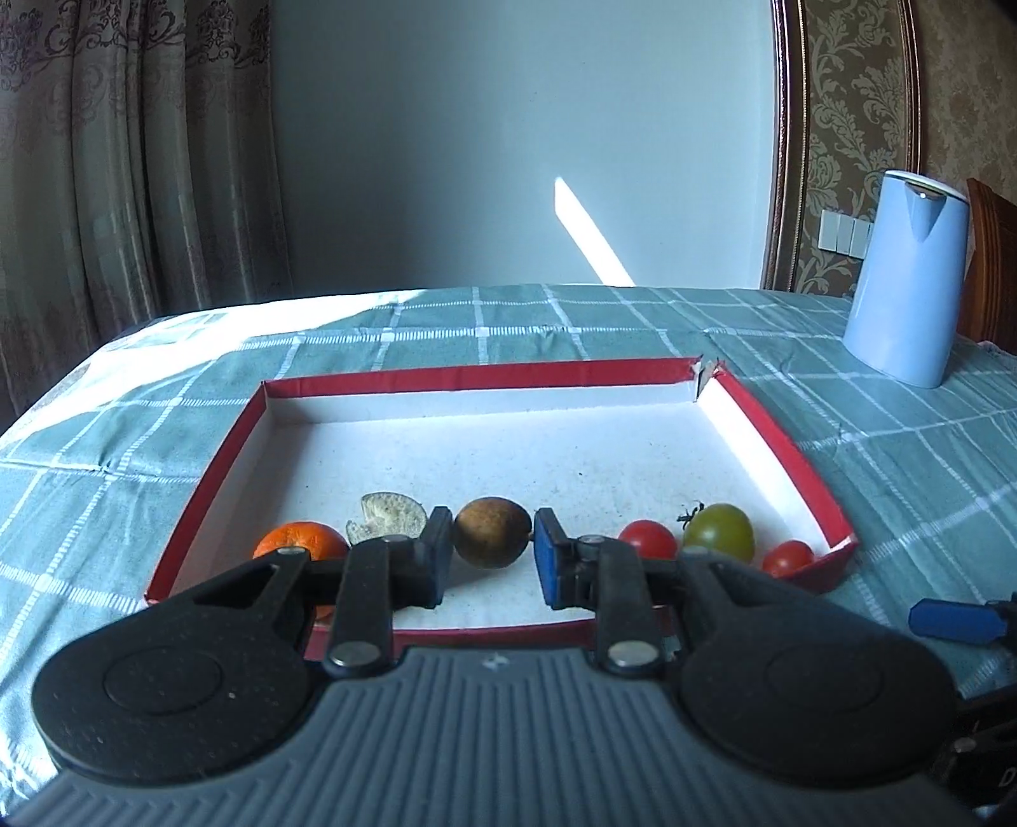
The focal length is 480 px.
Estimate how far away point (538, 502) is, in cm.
24.6
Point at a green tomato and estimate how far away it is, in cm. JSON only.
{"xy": [722, 527], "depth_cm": 18.7}
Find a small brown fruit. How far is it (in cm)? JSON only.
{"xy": [492, 527], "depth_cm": 13.3}
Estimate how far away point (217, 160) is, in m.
0.872
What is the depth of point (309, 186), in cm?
107.9
